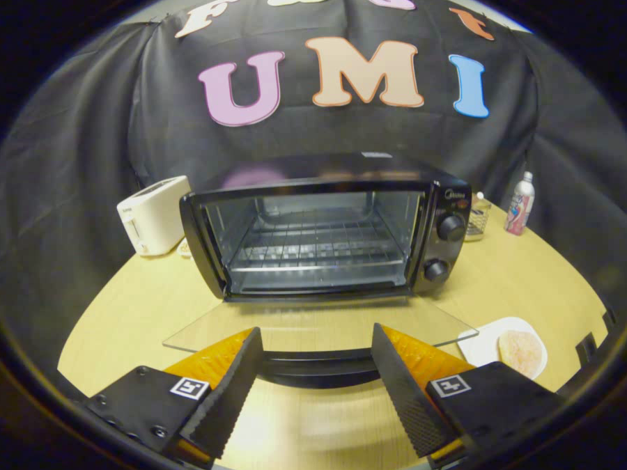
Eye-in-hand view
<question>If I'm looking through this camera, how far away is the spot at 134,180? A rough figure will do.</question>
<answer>Approx. 28 in.</answer>
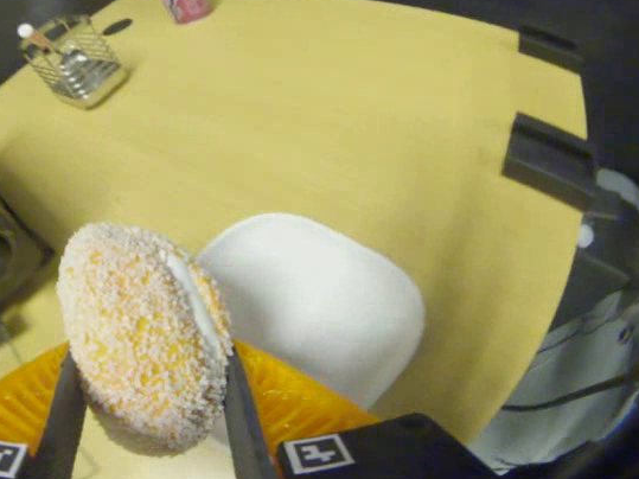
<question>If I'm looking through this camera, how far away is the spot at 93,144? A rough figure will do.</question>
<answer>Approx. 13 in.</answer>
